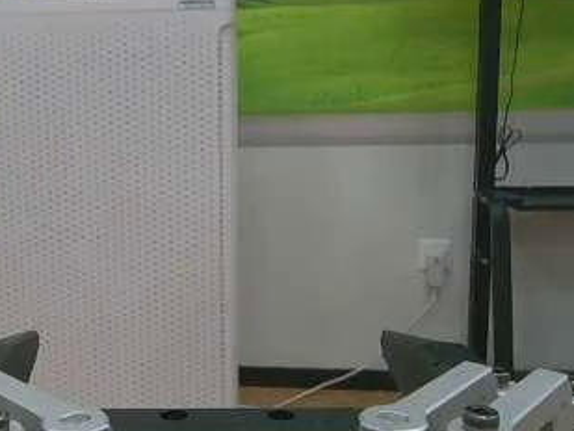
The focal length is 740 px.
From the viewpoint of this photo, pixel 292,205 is 1.98 m away.
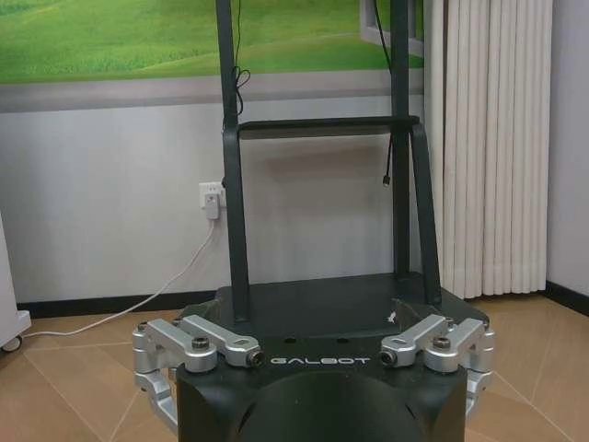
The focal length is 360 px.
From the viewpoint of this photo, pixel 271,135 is 1.04 m away.
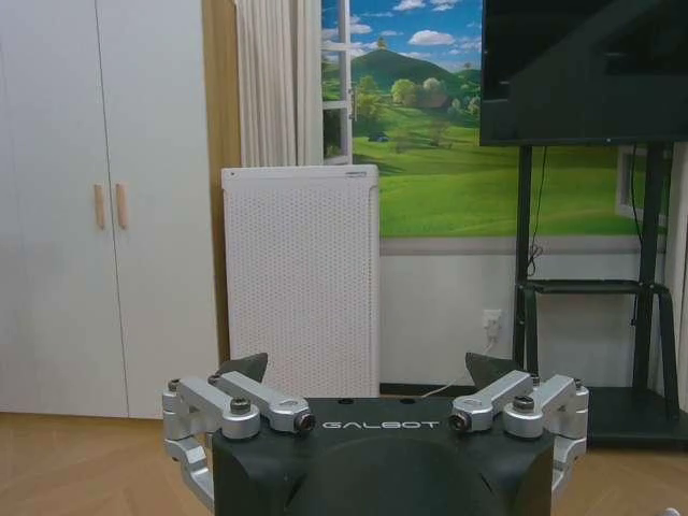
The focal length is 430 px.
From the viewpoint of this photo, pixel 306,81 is 1.74 m away.
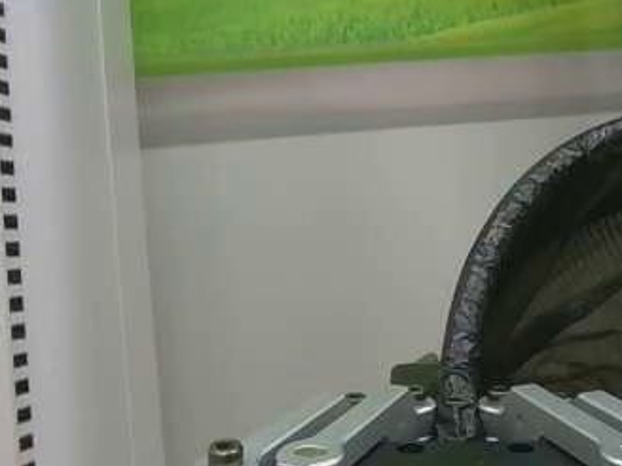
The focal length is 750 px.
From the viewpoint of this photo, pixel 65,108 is 0.43 m away.
